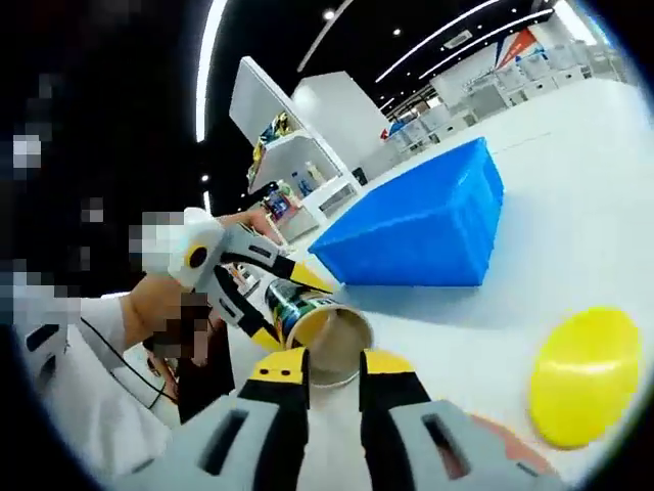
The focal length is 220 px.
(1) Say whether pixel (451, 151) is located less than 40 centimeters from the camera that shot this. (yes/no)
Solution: Yes
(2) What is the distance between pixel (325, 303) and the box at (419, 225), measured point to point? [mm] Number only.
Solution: 86
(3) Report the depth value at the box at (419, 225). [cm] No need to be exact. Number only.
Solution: 14
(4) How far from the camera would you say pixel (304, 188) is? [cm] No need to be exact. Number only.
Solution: 146
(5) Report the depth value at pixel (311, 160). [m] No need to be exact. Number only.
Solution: 1.27
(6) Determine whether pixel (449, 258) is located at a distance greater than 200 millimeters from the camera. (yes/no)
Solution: No
